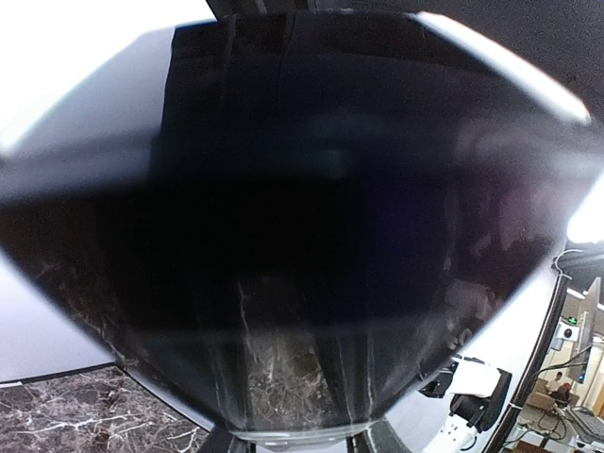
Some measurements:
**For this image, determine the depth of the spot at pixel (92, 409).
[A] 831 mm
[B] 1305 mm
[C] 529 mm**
C

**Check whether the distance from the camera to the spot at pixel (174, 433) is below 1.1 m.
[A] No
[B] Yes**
B

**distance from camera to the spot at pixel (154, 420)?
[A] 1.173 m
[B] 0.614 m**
B

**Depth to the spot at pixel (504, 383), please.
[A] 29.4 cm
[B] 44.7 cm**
B

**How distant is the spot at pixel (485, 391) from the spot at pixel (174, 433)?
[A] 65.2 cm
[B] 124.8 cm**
A

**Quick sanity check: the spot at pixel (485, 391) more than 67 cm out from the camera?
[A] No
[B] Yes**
A

